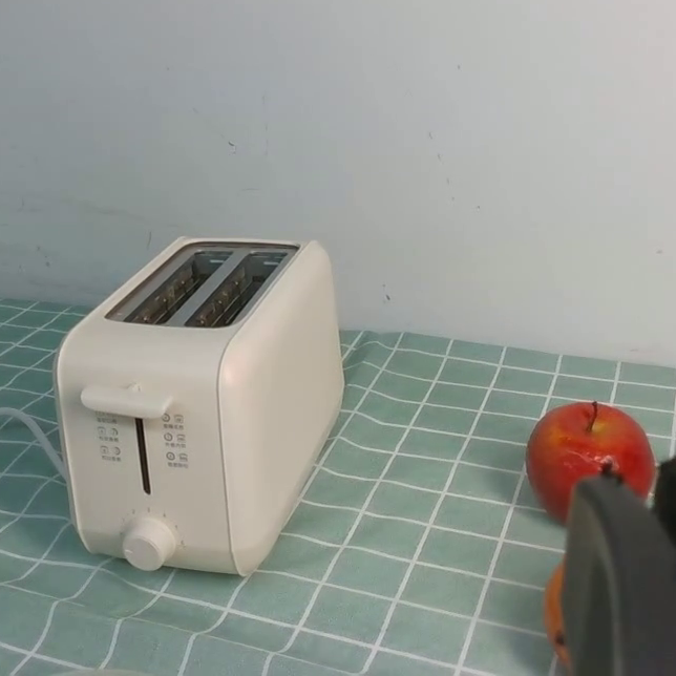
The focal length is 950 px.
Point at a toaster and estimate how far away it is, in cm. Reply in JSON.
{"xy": [199, 359], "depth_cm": 55.7}
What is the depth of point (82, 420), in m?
0.587
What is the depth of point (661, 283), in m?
0.825
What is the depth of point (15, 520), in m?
0.717
